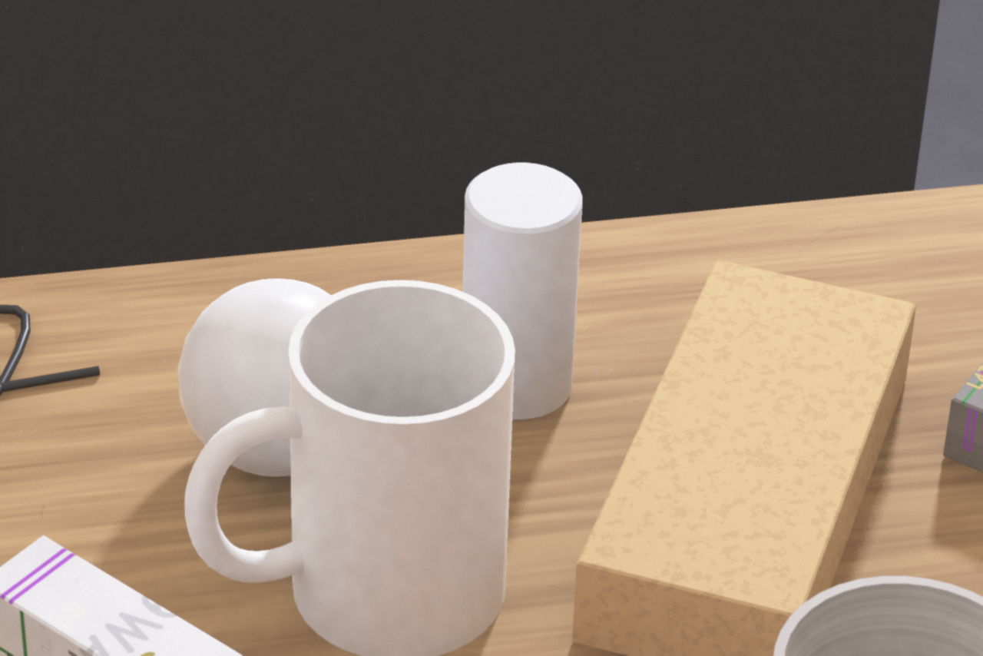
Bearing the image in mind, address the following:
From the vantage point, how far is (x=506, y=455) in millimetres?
1002

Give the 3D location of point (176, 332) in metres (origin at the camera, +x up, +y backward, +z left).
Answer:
(-0.002, -1.151, 0.114)

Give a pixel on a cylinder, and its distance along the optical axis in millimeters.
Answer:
(527, 273), 1076 millimeters

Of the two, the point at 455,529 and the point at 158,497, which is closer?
the point at 455,529

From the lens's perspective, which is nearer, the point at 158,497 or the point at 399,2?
the point at 158,497

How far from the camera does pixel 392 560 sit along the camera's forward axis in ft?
3.272

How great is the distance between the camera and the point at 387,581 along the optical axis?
100.3cm

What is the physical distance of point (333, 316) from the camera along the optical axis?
1010mm

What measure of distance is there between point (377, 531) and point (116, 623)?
0.095 metres

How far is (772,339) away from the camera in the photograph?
110.0 centimetres

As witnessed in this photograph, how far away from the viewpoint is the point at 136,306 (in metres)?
1.162

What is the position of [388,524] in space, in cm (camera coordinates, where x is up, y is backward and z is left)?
(-6.1, -98.8, 3.2)

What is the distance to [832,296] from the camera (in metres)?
1.119

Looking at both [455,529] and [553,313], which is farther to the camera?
[553,313]

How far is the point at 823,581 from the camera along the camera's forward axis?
103.4 cm

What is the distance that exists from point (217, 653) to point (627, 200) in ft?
2.472

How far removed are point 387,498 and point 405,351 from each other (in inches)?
2.63

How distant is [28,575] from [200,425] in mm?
127
